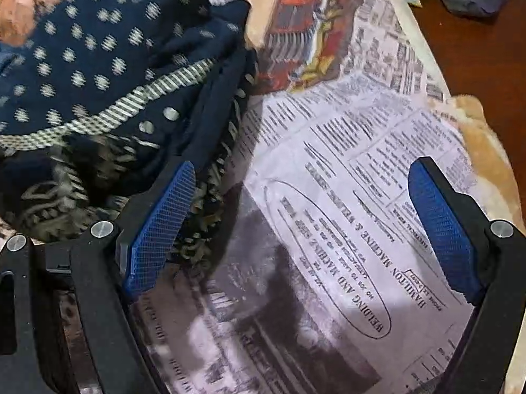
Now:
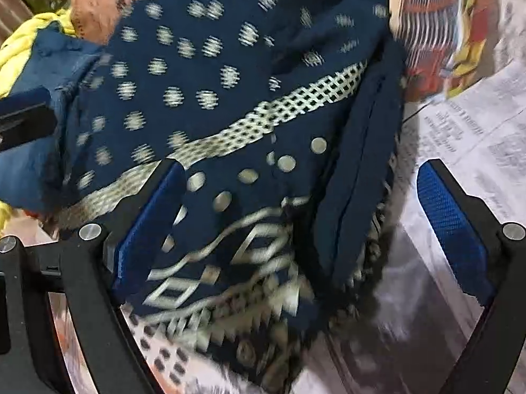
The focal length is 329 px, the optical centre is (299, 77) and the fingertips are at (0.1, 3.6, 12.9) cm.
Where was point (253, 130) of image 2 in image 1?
[131, 106]
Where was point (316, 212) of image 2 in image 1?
[165, 163]
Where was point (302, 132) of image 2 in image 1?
[161, 106]
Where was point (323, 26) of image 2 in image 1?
[190, 37]
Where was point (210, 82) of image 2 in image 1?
[105, 69]
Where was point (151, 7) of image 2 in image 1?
[70, 8]
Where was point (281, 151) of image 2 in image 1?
[144, 119]
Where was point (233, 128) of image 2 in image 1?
[117, 104]
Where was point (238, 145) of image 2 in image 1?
[120, 116]
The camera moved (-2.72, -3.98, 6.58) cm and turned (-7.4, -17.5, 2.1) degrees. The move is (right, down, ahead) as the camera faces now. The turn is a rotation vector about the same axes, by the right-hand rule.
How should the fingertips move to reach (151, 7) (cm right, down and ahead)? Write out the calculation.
Match in image 1: (70, 8)
Lens distortion: too large to triangulate
Depth ≈ 20.5 cm
Right of the camera ≈ -10.1 cm
Down from the camera ≈ -4.8 cm
From the fingertips = (right, down, depth) − fingertips = (-10.1, -4.8, 20.5) − (0.1, 3.6, 12.9) = (-10.2, -8.4, 7.6) cm
Between the fingers? no
